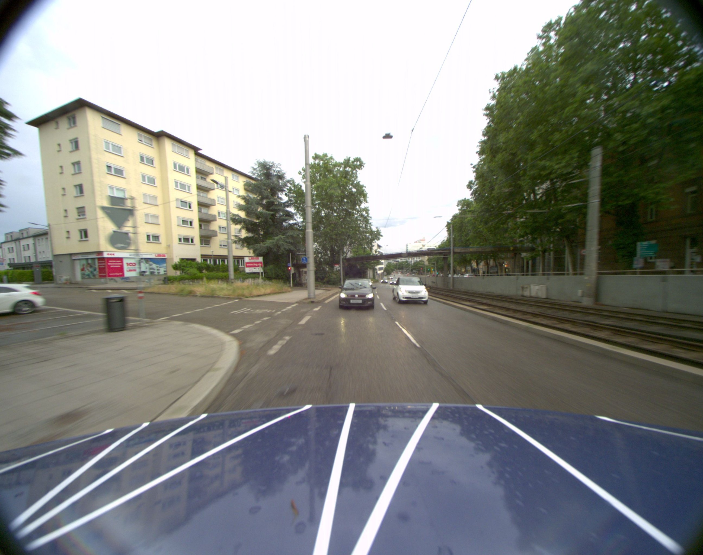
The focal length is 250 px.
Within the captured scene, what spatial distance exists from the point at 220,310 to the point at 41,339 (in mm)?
5545

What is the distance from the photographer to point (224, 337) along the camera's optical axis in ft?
23.0

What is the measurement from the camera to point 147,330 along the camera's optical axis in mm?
8023

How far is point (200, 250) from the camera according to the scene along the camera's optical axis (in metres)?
40.9

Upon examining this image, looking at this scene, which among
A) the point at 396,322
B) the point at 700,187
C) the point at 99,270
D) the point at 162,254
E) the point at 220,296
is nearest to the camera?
the point at 396,322

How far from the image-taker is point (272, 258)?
121ft

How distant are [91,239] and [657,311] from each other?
49.6m

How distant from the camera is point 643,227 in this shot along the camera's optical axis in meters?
19.0

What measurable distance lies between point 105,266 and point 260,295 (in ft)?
90.3

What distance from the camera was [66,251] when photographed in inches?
1286

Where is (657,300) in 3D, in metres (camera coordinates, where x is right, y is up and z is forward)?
(12.38, -0.84, 10.03)

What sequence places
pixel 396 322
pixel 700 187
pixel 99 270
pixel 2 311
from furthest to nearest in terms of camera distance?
pixel 99 270, pixel 700 187, pixel 2 311, pixel 396 322

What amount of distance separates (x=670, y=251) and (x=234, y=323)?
33797 millimetres

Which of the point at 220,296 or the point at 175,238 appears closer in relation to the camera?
the point at 220,296

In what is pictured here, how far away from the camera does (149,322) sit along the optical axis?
31.4 ft

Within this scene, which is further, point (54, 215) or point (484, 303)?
point (54, 215)

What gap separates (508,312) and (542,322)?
257 centimetres

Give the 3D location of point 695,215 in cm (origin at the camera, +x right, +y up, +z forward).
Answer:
(2630, 497, 1893)

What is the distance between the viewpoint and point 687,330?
7.55 meters

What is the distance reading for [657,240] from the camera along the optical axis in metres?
22.1

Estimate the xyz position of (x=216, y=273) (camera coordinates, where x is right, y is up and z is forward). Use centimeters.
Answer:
(-1864, 96, 3366)

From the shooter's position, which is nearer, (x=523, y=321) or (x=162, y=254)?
(x=523, y=321)

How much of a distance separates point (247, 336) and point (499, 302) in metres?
15.3
